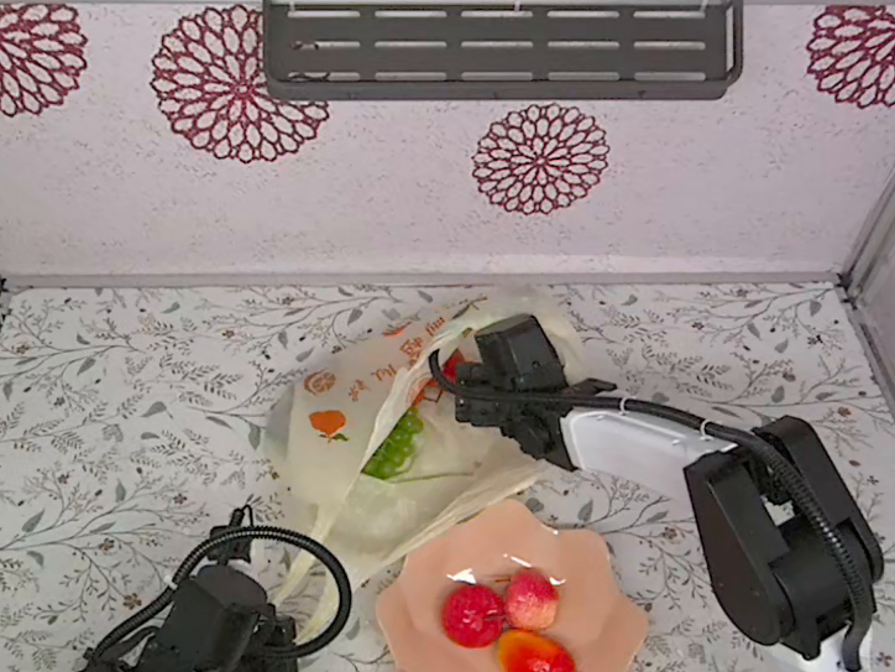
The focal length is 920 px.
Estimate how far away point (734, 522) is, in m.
0.58
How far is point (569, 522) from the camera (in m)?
1.01
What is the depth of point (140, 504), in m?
1.02
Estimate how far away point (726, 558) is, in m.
0.60
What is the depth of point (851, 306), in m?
1.25
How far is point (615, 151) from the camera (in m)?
1.13
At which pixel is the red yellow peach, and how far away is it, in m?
(534, 600), 0.885 m
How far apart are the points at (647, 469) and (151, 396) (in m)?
0.65
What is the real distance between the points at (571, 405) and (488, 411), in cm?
20.5
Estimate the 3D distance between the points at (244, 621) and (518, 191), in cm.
71.6
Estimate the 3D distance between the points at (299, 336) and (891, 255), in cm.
78.8
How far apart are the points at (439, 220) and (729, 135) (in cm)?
37.3
